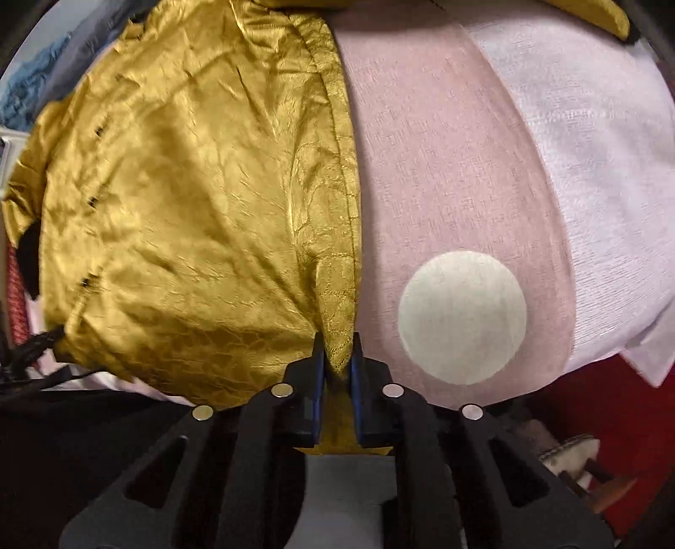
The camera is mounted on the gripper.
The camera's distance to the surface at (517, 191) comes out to 12.8cm.
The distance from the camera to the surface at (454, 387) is 15.6cm.
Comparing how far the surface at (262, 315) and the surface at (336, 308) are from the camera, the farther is the surface at (262, 315).
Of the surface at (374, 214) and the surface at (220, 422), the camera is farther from the surface at (374, 214).
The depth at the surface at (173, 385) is 15.5cm.
